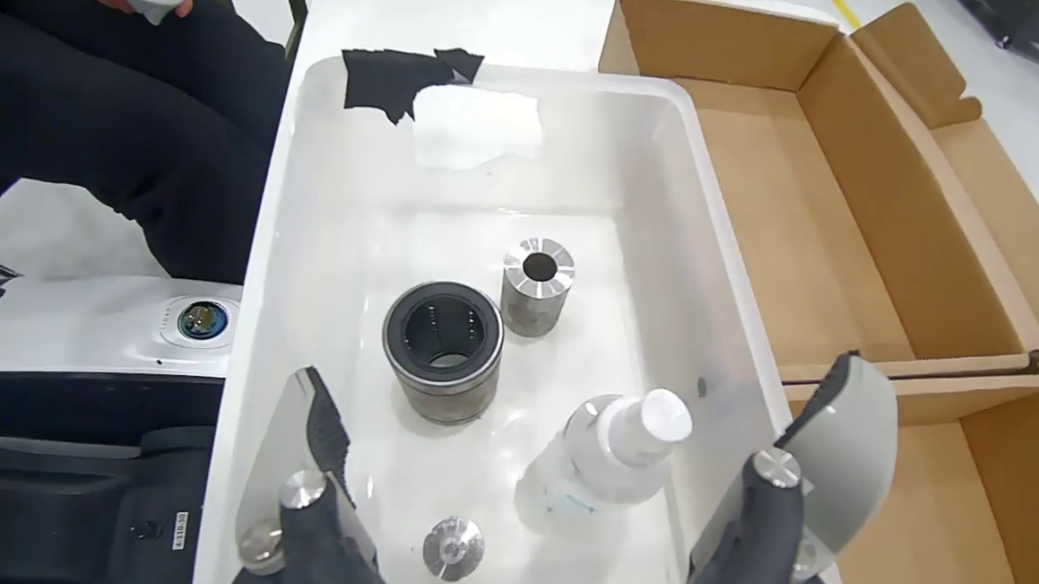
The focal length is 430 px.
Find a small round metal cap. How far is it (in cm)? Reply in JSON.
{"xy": [452, 546], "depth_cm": 17.3}
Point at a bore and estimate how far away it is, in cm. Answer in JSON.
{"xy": [538, 283], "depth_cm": 22.3}
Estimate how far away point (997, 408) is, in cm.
26.4
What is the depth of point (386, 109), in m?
0.22
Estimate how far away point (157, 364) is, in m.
0.43
